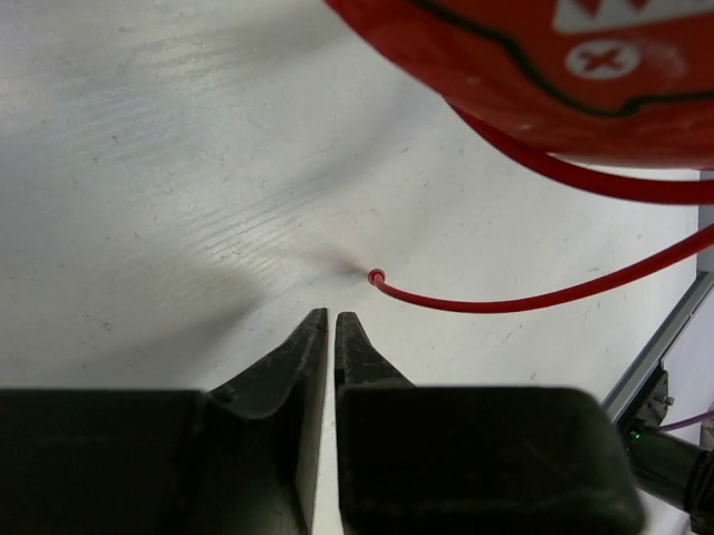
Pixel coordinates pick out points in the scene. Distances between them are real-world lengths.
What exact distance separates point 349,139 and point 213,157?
6.0 cm

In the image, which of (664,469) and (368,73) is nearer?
(368,73)

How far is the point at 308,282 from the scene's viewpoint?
0.608ft

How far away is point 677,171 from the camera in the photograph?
0.417m

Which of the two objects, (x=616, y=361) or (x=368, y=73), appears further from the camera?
(x=616, y=361)

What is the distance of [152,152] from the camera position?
141 mm

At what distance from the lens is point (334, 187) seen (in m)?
0.185

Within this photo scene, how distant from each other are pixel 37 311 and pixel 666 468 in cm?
51.0

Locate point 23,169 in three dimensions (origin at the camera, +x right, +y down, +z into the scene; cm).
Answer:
(-9.1, -2.9, 12.1)

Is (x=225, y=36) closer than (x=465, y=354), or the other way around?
(x=225, y=36)

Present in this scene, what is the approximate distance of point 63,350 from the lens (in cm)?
13.5

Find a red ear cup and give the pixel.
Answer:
(536,67)

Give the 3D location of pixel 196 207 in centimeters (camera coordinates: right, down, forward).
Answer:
(-5.3, -2.2, 15.2)

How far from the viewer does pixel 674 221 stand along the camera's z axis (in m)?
0.437

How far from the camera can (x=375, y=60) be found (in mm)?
186

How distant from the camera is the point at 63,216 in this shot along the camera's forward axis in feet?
0.423

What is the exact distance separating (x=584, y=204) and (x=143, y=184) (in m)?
0.298

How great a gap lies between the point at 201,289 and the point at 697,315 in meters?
0.619
